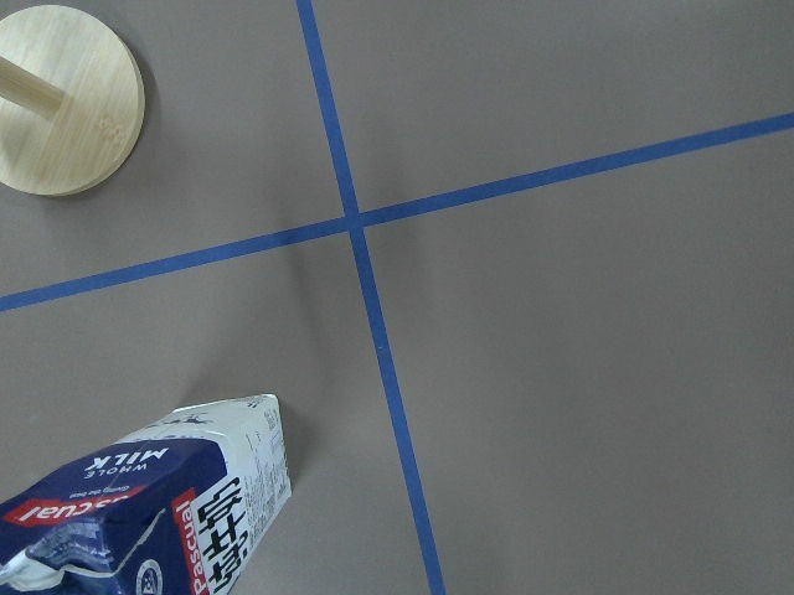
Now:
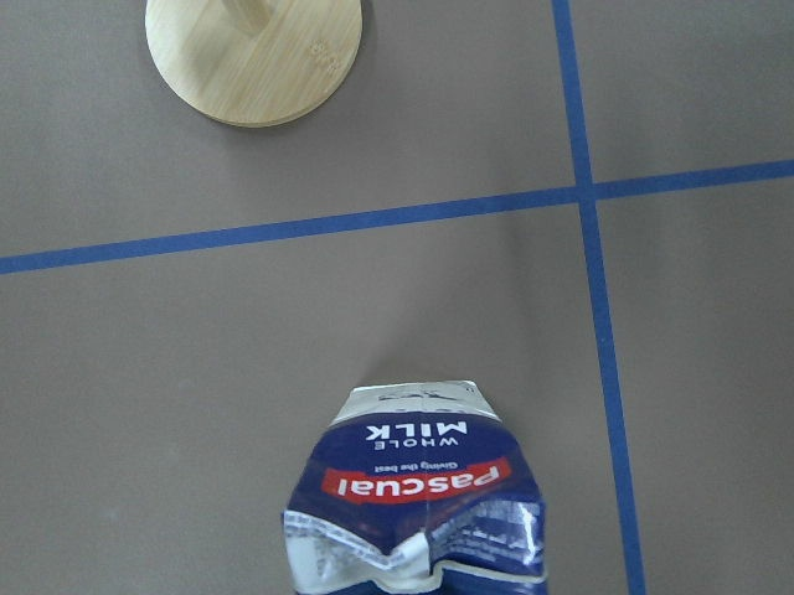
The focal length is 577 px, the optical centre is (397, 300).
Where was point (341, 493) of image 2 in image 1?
[22, 519]
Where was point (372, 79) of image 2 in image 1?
[160, 141]
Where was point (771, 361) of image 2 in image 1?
[529, 352]
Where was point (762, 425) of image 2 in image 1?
[526, 409]
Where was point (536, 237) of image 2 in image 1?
[314, 265]
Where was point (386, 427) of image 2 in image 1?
[108, 457]
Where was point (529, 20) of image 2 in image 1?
[288, 73]
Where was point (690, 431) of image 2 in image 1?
[463, 420]
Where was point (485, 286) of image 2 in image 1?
[275, 312]
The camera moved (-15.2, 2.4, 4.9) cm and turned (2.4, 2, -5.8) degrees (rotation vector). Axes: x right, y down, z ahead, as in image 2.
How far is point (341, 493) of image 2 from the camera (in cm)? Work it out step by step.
Same point in image 1: (22, 519)
Lens distortion: small
Without the rotation = (22, 519) rotated by (-2.4, -2, 5.8) degrees = (-36, 511)
Disparity in x = -36 − 341 = -377 px
Pixels from centre = -36 − 397 = -433 px
Depth = (focal length × move right − pixels from centre × move ahead) ÷ disparity = (577 × (-15.2) − (-433) × 4.9) ÷ (-377) = (-8770.4 − (-2121.7)) ÷ (-377) = -6648.7 ÷ (-377) = 17.6 cm
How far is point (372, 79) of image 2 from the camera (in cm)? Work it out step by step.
Same point in image 1: (160, 141)
Lens distortion: small
Without the rotation = (160, 141) rotated by (-2.4, -2, 5.8) degrees = (155, 140)
Disparity in x = 155 − 372 = -217 px
Pixels from centre = 155 − 397 = -242 px
Depth = (focal length × move right − pixels from centre × move ahead) ÷ disparity = (577 × (-15.2) − (-242) × 4.9) ÷ (-217) = (-8770.4 − (-1185.8)) ÷ (-217) = -7584.6 ÷ (-217) = 35.0 cm
